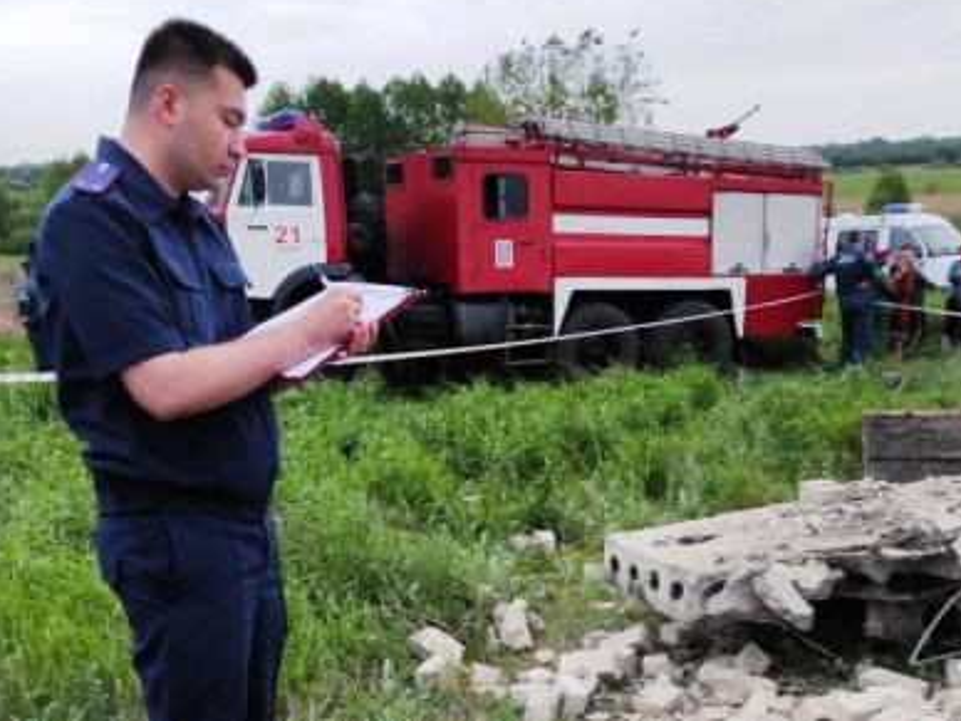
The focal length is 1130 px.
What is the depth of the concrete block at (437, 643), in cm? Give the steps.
Opposite edges: (409, 637), (464, 652)
Actual span ~ 20.6 cm
Apparent span = sqrt((464 - 409)**2 + (652 - 637)**2) = 57 px
Distance from the camera = focal length * actual span / apparent span = 1130 * 20.6 / 57 = 408.4 cm
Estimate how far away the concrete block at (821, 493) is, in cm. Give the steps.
Opposite edges: (797, 492), (844, 492)
Actual span ~ 20.5 cm
Apparent span = 844 - 797 = 47 px
Distance from the camera = focal length * actual span / apparent span = 1130 * 20.5 / 47 = 492.9 cm
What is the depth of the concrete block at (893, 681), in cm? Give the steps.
Opposite edges: (855, 676), (930, 685)
Actual span ~ 24.2 cm
Apparent span = sqrt((930 - 855)**2 + (685 - 676)**2) = 76 px
Distance from the camera = focal length * actual span / apparent span = 1130 * 24.2 / 76 = 359.8 cm
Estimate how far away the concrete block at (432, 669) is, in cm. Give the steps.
Opposite edges: (413, 672), (456, 672)
Actual span ~ 14.2 cm
Apparent span = 456 - 413 = 43 px
Distance from the camera = focal length * actual span / apparent span = 1130 * 14.2 / 43 = 373.2 cm
